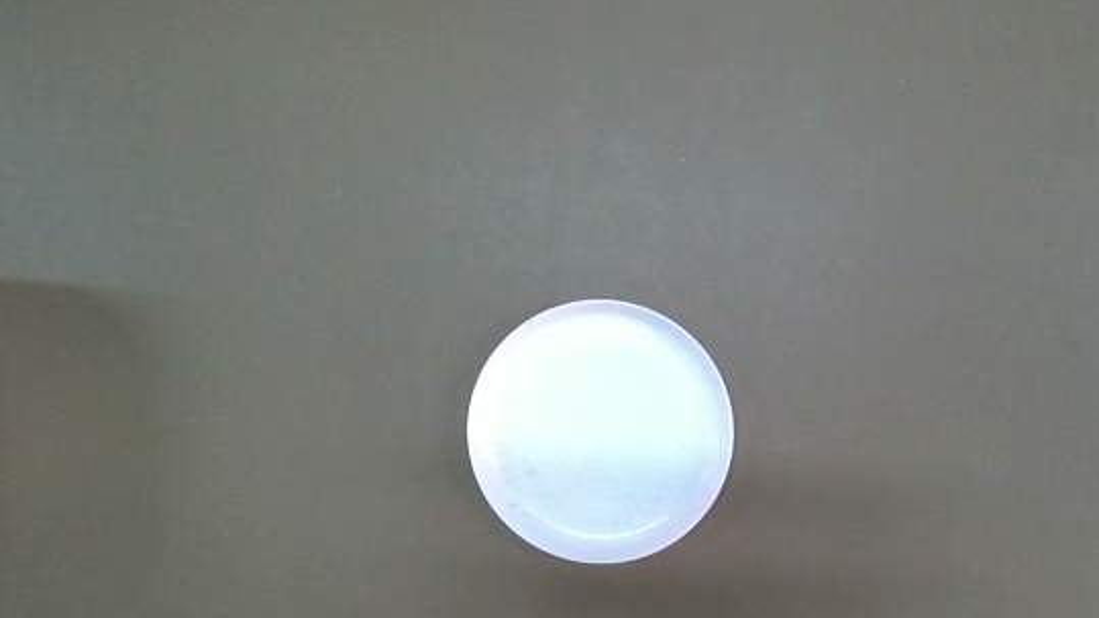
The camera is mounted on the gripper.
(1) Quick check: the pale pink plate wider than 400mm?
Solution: no
